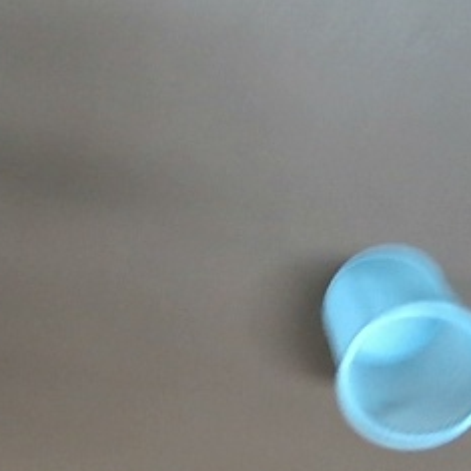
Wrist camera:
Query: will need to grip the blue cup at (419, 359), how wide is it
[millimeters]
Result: 87 millimeters
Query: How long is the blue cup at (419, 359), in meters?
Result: 0.121 meters
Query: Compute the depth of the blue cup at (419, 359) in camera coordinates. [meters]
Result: 0.510 meters
